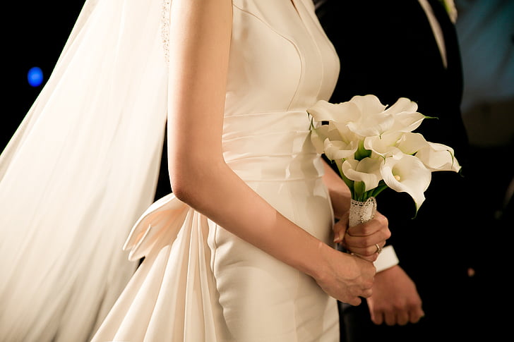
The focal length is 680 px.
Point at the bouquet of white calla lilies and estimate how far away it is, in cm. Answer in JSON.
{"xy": [378, 147], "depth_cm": 99.5}
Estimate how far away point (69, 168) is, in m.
1.096
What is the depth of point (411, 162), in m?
0.980
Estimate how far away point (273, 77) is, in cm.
103.4
